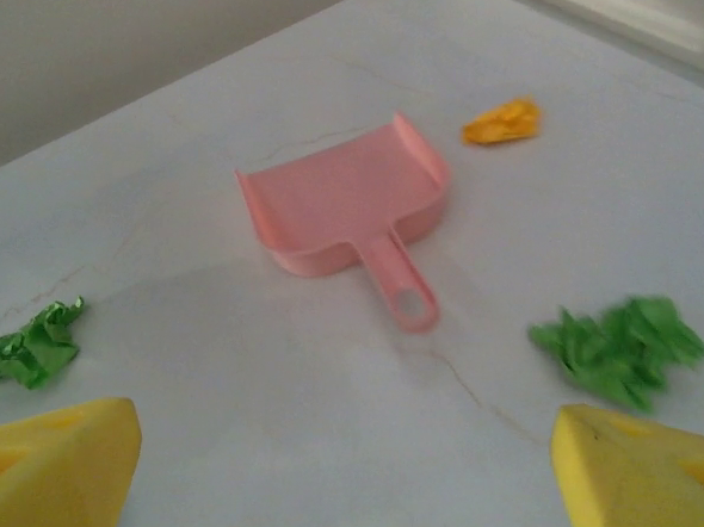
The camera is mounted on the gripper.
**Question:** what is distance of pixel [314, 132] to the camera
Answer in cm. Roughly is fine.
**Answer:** 40 cm.

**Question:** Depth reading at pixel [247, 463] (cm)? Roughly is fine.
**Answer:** 25 cm.

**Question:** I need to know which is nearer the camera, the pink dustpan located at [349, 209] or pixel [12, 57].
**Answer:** The pink dustpan located at [349, 209].

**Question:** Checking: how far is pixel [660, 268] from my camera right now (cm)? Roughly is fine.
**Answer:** 28 cm.

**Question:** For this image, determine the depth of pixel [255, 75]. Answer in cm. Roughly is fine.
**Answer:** 47 cm.

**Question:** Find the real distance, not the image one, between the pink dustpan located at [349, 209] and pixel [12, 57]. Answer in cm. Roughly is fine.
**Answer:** 40 cm.

